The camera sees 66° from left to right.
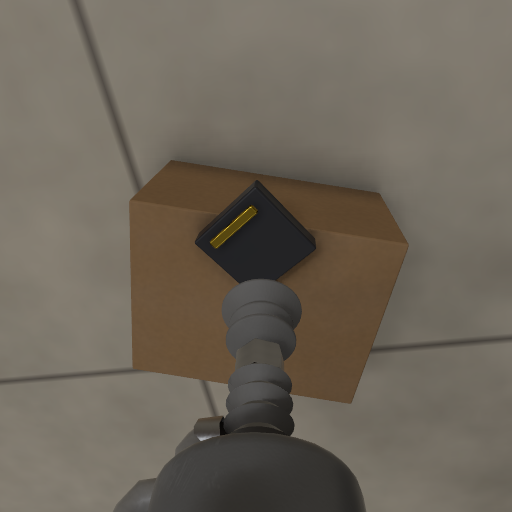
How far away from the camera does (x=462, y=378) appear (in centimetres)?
52.0

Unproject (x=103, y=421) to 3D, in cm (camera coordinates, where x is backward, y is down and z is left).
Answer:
(-62.0, 25.9, 23.8)

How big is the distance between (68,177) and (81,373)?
0.972 feet

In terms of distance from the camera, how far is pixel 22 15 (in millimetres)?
359

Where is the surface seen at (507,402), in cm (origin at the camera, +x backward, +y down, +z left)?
(-53.3, 19.7, -33.8)

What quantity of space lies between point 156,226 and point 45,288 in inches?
10.84

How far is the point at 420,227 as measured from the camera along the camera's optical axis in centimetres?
42.5

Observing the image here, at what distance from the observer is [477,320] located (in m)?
0.475

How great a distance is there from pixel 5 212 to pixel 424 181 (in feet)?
1.520

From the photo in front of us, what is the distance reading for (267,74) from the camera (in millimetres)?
366

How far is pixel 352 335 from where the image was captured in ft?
1.151

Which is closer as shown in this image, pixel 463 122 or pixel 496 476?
pixel 463 122

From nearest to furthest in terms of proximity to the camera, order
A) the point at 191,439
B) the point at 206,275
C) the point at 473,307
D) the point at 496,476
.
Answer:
the point at 191,439 → the point at 206,275 → the point at 473,307 → the point at 496,476

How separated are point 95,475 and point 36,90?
0.626 metres

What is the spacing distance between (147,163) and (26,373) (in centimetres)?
38.8

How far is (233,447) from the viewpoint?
0.065 m

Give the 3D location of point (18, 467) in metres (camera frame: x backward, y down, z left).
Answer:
(-0.698, 0.372, 0.418)

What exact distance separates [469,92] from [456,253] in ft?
0.546

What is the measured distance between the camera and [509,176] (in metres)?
0.392

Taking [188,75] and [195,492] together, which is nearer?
[195,492]

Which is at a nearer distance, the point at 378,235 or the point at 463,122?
the point at 378,235

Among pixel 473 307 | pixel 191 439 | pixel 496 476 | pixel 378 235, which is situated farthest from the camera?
pixel 496 476

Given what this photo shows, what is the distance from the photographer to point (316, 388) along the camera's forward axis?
1.263ft
